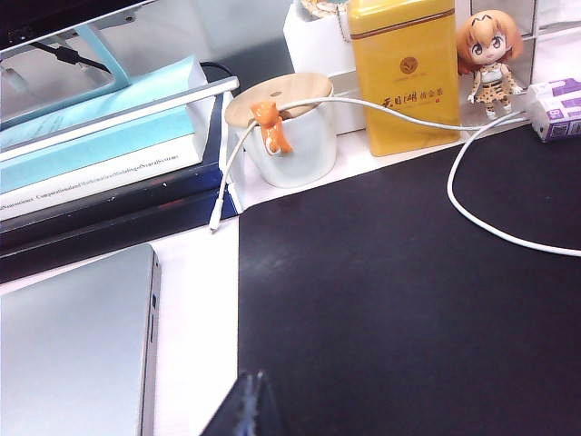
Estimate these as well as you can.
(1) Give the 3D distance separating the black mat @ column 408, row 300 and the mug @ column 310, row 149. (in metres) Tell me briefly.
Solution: Looks like 0.176m.
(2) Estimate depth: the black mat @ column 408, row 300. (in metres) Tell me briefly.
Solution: Close to 0.256m.
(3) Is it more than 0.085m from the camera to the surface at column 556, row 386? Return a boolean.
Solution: True
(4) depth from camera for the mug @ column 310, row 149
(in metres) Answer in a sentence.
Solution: Its depth is about 0.378m.
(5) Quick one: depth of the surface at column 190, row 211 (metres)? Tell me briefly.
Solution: Around 0.386m.
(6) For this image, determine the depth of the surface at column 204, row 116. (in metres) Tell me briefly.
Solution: Approximately 0.452m.
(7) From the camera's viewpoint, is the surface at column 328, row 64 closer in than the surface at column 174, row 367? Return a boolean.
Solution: False
